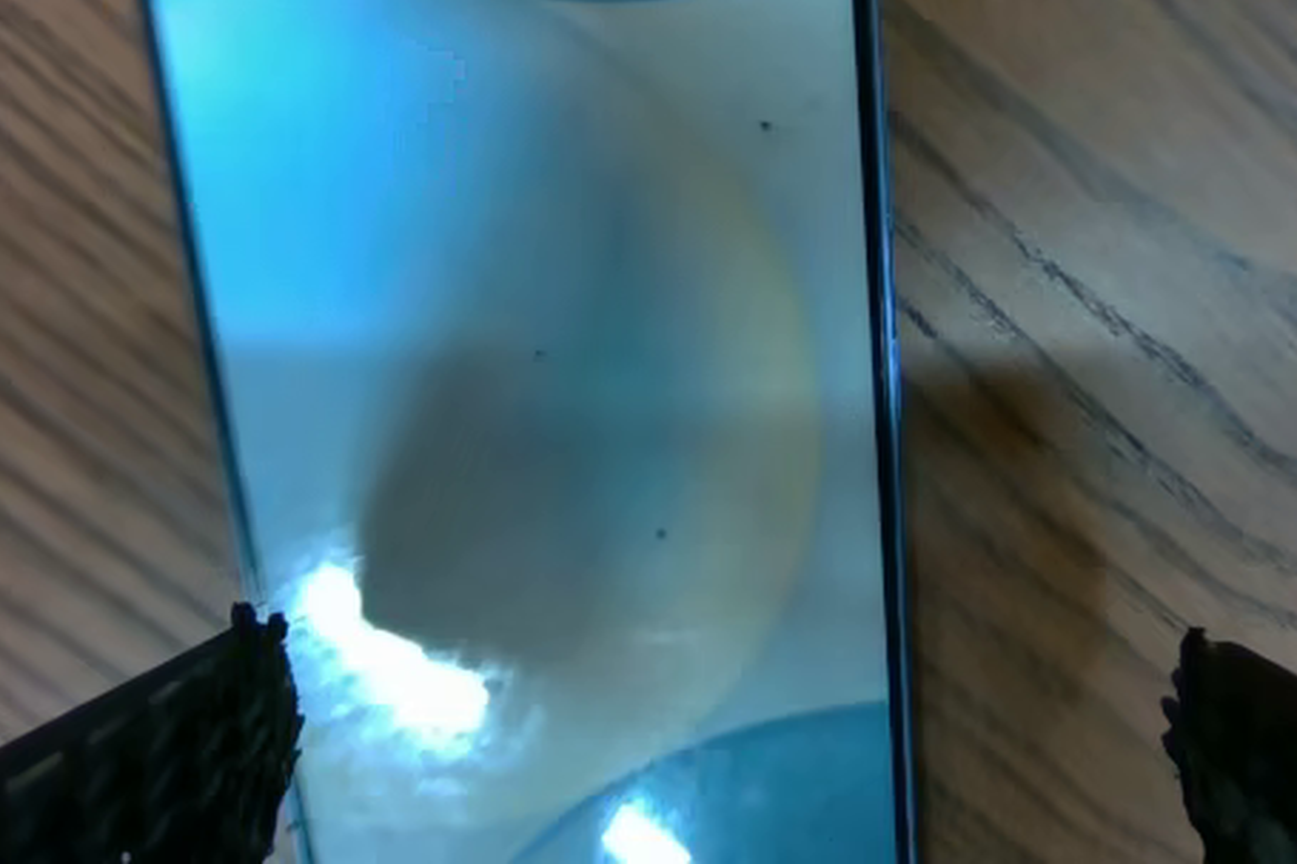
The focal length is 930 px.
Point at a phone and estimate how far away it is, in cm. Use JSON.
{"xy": [517, 47], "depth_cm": 10.0}
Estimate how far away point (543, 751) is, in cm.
11.3
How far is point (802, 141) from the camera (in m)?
0.10
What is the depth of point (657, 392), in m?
0.11
